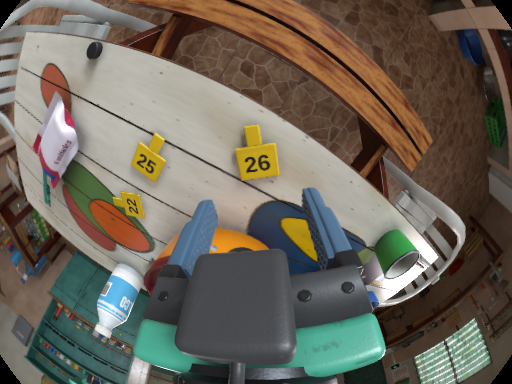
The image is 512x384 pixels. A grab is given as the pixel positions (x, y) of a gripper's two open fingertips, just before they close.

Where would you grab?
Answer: [[92, 67], [102, 33]]

